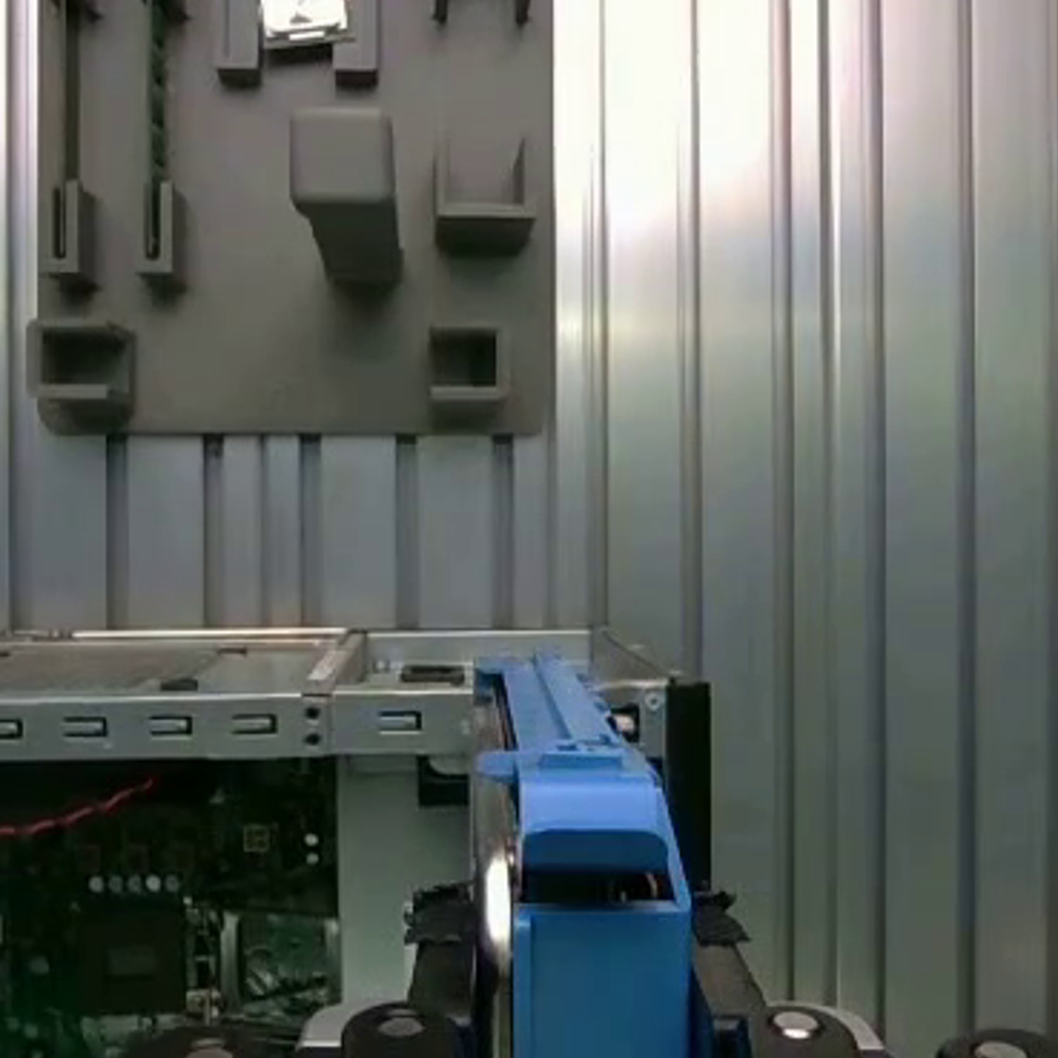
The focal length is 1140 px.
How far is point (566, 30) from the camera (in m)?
0.47
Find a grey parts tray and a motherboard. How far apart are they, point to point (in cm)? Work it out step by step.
Grey parts tray: pixel (308, 196), depth ≈ 32.6 cm
Motherboard: pixel (27, 916), depth ≈ 44.6 cm
Offset across the image ≈ 28.2 cm
Depth offset = 44.6 - 32.6 = 12.0 cm
Straight-line distance = √(offset across the image² + depth offset²) = √(28.2² + 12.0²) = 30.6 cm
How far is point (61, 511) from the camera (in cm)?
46.3
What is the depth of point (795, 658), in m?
0.48
